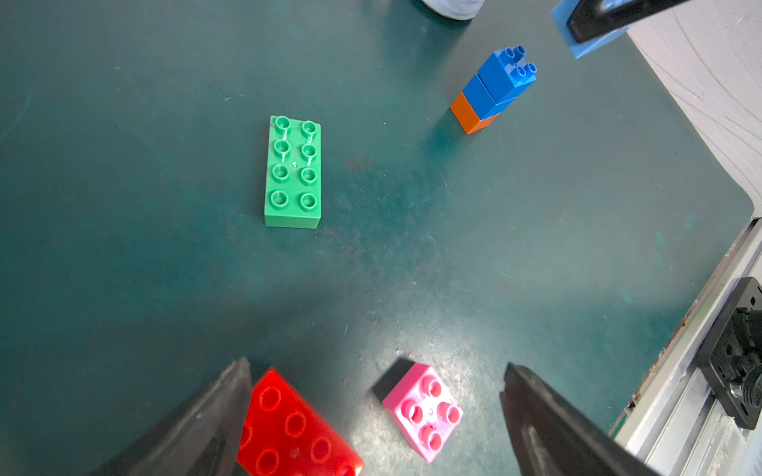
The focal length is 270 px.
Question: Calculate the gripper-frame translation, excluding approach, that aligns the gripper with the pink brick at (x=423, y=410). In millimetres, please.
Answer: 24 millimeters to the right; 52 millimeters down

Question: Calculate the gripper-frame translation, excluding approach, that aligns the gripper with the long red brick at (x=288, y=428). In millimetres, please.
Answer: 39 millimeters to the left; 38 millimeters down

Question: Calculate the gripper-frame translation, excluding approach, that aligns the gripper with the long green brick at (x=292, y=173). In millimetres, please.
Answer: 51 millimeters to the left; 45 millimeters up

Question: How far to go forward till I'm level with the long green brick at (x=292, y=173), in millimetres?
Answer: about 94 millimeters

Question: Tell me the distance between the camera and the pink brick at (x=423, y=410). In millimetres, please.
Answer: about 138 millimeters

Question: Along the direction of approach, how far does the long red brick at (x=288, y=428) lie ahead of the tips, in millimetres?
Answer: about 6 millimeters

